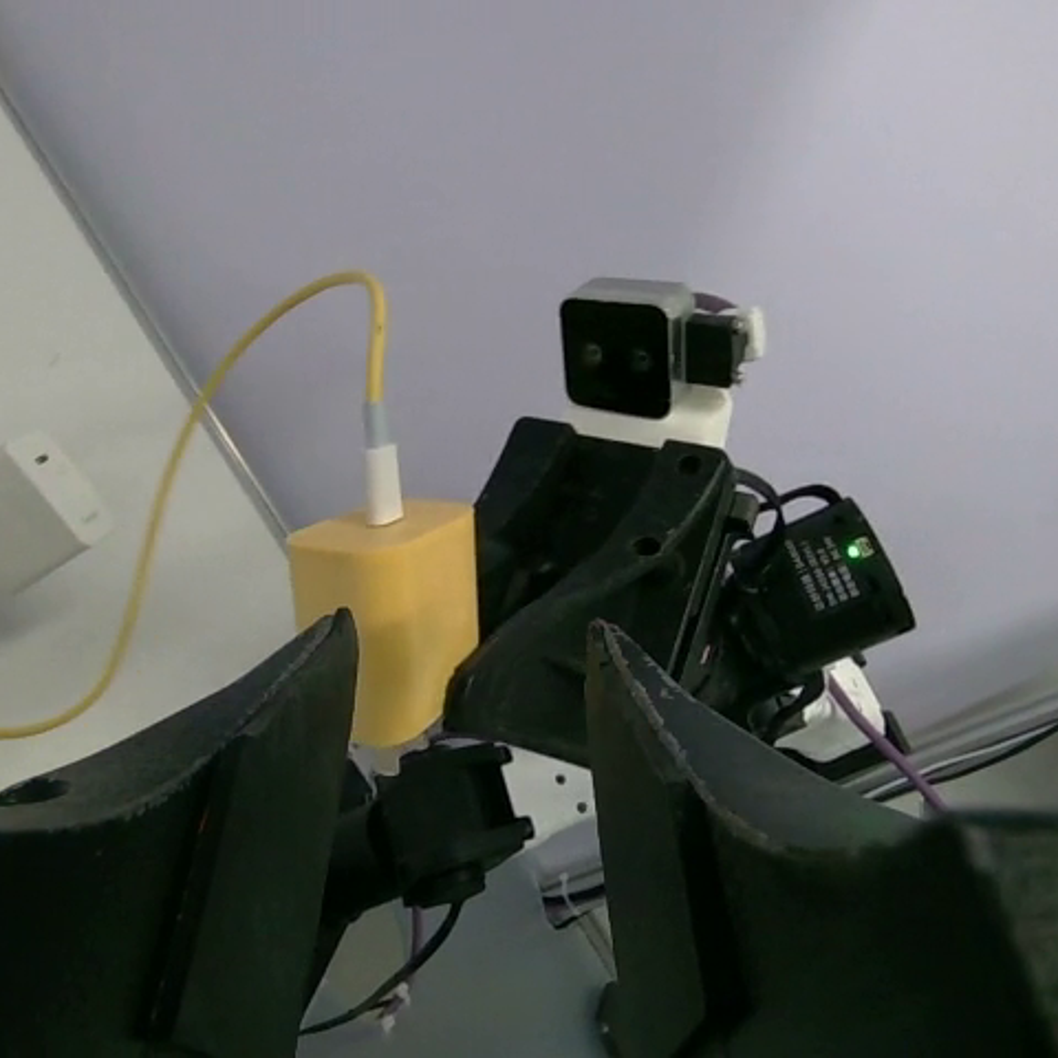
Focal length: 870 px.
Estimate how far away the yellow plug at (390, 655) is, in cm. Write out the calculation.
Physical size ~ 4.5 cm
Opposite edges: (380, 525), (397, 743)
Size in pixels = sqrt((397 - 380)**2 + (743 - 525)**2) = 219 px
Distance from the camera = focal length * physical size / size in pixels = 870 * 4.5 / 219 = 17.9 cm
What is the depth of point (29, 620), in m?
0.471
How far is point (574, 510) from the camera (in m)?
0.282
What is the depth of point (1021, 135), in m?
0.623
